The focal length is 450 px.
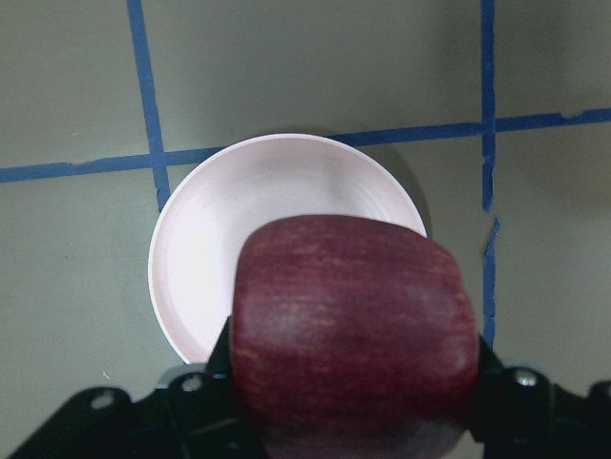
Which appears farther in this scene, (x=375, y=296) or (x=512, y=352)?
(x=512, y=352)

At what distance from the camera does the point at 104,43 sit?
30.5 centimetres

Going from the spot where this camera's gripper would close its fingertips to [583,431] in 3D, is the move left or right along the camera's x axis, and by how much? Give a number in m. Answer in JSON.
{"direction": "right", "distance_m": 0.047}

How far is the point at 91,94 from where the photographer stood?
311 millimetres

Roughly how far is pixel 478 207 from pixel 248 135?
0.180 meters

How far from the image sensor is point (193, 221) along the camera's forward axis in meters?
0.320

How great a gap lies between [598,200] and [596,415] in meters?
0.296

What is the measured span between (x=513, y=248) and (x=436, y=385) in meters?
0.268

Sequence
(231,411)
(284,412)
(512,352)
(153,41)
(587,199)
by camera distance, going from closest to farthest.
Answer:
(231,411)
(284,412)
(153,41)
(587,199)
(512,352)

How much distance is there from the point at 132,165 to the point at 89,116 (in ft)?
0.145

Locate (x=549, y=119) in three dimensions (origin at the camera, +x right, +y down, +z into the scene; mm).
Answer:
(174, -80, 328)

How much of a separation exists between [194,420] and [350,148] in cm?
23.1

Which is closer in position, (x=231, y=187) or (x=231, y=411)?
(x=231, y=411)

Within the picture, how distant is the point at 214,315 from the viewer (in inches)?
13.43

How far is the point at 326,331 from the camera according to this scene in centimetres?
11.1

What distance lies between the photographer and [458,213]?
0.339 metres

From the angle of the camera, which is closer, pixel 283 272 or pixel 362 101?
pixel 283 272

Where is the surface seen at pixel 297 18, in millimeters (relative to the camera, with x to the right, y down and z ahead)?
(-11, -144, 307)

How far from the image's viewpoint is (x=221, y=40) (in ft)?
1.010

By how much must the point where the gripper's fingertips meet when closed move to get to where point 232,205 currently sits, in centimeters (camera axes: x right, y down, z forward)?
(-7.0, -5.5, 16.7)

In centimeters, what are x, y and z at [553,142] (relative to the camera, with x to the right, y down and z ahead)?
(17.8, -6.3, 33.2)

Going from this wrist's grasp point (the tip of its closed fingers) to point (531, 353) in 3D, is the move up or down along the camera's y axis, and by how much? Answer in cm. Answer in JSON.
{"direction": "down", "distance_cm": 6.4}

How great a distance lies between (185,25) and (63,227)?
17.0 cm

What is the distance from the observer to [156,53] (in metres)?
0.308

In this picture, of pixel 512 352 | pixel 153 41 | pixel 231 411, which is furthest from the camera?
pixel 512 352

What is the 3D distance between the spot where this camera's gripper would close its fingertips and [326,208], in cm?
18.0

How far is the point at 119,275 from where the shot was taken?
339 mm
